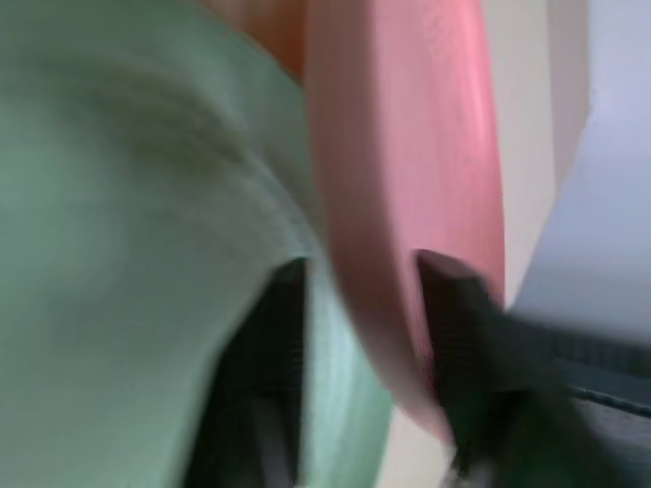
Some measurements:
> From the camera's point of view, is the spot at pixel 483,37 or the spot at pixel 297,279 farther away? Tell me briefly.
It would be the spot at pixel 483,37.
> how far between the spot at pixel 483,37 and the spot at pixel 474,183
[centimetres] Round it. Tell me briefly.
The distance is about 7 cm.
> Would you say the spot at pixel 488,221 sits under 10 cm away from the camera? Yes or no?
no
> Which is further into the scene, the spot at pixel 478,24 or the spot at pixel 108,260? Tell me briefly.
Farther: the spot at pixel 478,24
> Let me know the depth of the spot at pixel 471,171. [centimetres] Round it. Tell me briefly.
21 cm from the camera.
> If I'm looking through this camera, how far away is the spot at pixel 474,183 in centimetres? Round it. Tell me briefly.
Its depth is about 21 cm.
> The spot at pixel 478,24 and the spot at pixel 488,221: distance in centimetres? Round it. Tell me briefly.
About 10 cm.
